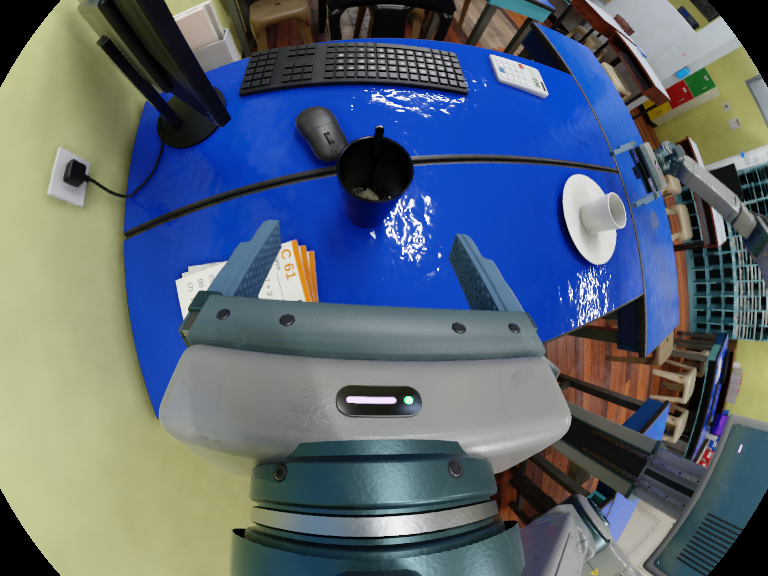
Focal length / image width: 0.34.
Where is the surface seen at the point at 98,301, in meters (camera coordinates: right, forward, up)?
(-0.472, 0.243, -0.022)

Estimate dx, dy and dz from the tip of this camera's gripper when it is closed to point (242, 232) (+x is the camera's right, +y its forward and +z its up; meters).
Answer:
(-0.202, 0.186, 0.052)

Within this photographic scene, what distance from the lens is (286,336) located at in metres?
0.065

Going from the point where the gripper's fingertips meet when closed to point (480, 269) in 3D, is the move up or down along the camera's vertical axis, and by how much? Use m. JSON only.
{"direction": "down", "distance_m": 0.021}

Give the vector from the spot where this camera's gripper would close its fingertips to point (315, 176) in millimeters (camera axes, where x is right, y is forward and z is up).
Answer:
(-97, 213, 143)

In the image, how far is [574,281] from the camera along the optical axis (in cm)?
42.4

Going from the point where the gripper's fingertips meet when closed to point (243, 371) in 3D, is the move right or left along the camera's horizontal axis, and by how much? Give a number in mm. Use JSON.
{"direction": "left", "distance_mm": 23}

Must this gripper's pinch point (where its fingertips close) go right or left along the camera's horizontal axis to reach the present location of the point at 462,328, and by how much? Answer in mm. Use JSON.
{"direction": "right", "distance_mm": 34}

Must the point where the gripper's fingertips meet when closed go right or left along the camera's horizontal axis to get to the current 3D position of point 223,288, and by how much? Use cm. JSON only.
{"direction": "left", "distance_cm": 5.6}

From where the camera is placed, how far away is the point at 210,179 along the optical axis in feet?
1.112

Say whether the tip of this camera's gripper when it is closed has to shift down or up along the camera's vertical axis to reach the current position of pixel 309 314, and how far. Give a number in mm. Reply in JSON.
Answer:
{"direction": "down", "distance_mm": 39}

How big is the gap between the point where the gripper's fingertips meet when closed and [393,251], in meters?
0.218

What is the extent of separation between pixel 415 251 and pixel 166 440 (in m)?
0.594

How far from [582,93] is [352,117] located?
738mm

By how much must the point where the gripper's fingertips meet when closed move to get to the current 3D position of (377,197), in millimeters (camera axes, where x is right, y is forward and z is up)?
(2, 169, 88)

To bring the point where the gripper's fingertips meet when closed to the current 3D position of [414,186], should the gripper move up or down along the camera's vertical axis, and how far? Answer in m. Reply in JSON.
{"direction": "up", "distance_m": 0.127}

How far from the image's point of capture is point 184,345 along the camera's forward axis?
32.8cm

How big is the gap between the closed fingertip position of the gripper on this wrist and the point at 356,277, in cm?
21.0

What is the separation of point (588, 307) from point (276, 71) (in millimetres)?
778

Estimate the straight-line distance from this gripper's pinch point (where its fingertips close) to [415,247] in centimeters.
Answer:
22.9
